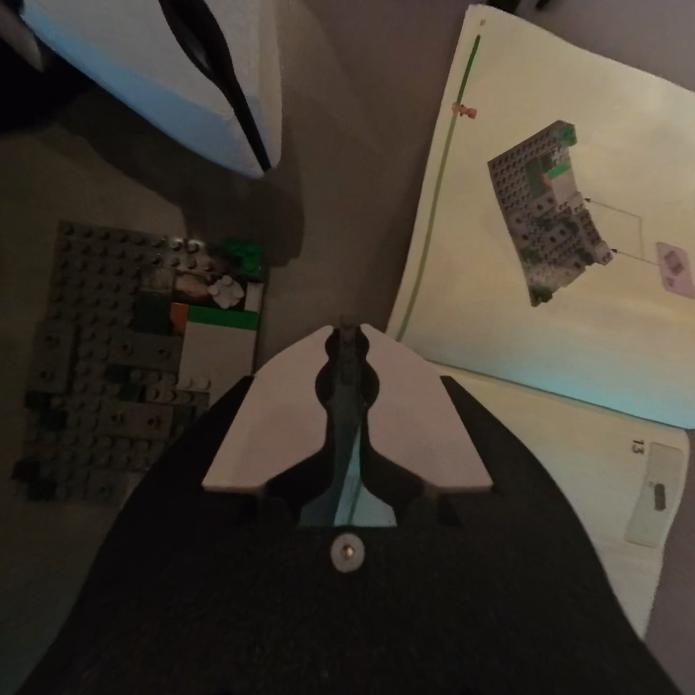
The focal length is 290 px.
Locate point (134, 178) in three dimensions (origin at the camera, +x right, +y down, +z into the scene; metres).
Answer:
(-0.105, -0.083, 0.143)

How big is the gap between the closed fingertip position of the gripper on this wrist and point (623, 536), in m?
0.18

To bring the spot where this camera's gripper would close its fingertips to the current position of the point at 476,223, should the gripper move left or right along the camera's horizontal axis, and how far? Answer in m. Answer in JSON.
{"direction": "right", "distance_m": 0.064}

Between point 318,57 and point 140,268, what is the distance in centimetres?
14.2

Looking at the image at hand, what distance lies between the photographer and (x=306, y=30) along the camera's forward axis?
0.15 metres

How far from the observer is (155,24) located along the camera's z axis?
2.69 inches

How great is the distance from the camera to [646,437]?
15.7 cm

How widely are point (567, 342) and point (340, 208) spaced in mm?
130

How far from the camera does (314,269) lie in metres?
0.15

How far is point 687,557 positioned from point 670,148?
229mm

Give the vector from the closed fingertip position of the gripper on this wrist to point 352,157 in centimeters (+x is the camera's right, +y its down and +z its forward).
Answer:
(0.3, -9.1, 0.9)

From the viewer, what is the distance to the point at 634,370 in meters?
0.14

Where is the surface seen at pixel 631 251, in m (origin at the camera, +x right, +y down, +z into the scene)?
(0.149, -0.050, 0.153)

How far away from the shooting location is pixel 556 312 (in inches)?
5.44

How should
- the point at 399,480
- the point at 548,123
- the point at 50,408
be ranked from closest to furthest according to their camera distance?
the point at 399,480
the point at 50,408
the point at 548,123

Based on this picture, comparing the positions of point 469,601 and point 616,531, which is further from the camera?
point 616,531

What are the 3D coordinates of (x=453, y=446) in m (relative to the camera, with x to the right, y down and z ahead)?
(0.026, 0.025, 0.072)

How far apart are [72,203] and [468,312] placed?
197 millimetres

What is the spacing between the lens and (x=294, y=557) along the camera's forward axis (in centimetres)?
4.9

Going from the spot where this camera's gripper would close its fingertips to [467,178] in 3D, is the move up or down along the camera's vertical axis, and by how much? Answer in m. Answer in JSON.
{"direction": "up", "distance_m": 0.079}

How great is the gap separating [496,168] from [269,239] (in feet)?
0.41

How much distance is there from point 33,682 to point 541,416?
184 mm

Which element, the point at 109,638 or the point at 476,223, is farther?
the point at 476,223

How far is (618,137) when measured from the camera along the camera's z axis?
6.43 inches

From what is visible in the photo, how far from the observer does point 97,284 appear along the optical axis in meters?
0.14

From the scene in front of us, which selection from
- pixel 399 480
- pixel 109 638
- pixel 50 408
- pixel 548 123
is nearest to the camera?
pixel 109 638

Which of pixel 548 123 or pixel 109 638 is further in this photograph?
pixel 548 123
